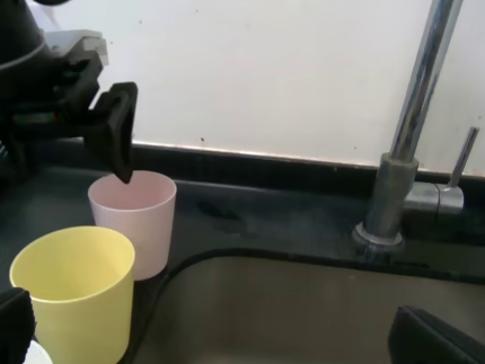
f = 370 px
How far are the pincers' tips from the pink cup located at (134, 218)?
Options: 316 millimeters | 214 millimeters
214 millimeters
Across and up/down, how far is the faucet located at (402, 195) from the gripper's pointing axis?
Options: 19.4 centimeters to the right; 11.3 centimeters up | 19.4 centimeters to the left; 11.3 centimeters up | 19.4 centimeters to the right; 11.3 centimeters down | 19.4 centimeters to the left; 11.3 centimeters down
19.4 centimeters to the right; 11.3 centimeters down
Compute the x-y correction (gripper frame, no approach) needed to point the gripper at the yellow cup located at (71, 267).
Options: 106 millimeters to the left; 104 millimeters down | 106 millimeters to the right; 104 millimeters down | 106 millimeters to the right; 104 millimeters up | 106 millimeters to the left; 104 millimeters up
106 millimeters to the left; 104 millimeters down
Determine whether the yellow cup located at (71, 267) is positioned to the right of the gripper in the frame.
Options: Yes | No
No
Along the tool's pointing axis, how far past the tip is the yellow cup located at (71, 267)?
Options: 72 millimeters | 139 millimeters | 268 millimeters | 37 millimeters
139 millimeters
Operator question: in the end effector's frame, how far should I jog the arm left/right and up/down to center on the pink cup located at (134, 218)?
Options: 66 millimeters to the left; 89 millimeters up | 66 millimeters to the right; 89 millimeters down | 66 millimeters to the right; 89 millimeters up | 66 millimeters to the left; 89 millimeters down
66 millimeters to the left; 89 millimeters down
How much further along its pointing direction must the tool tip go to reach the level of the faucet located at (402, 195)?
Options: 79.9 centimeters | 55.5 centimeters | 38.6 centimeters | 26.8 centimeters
26.8 centimeters
